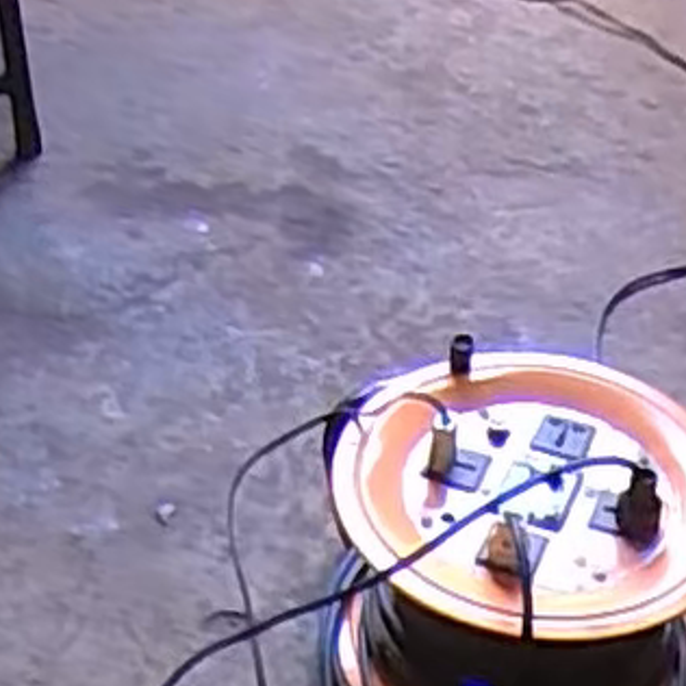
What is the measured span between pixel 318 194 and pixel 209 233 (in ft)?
0.580

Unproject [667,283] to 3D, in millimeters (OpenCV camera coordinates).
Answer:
(362, -66, 1517)

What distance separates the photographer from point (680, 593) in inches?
34.31

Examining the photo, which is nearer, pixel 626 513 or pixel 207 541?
pixel 626 513

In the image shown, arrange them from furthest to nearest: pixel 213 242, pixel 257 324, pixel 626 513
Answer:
pixel 213 242 → pixel 257 324 → pixel 626 513

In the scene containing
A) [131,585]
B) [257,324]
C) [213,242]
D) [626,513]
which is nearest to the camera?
[626,513]

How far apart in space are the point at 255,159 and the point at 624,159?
1.570 feet

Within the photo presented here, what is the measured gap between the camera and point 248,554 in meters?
1.178

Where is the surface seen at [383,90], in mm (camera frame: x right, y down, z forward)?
(61, -365, 2033)

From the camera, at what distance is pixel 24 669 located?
1061 mm

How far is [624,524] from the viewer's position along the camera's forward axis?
0.943 meters

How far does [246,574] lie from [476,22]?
123.1cm

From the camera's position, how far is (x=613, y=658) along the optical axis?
102.2 centimetres

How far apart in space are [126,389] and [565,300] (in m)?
0.493

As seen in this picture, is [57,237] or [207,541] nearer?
[207,541]

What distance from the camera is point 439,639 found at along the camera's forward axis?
1.031m

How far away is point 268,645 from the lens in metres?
1.061

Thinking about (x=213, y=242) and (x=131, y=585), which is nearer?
(x=131, y=585)

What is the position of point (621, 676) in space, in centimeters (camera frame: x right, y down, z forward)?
(21.3, 25.4, 101.6)

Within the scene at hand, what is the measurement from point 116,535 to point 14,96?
746mm

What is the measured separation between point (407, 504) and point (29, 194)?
0.876 m

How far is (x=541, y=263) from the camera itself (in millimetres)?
1575

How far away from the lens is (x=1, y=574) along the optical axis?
1.159 m
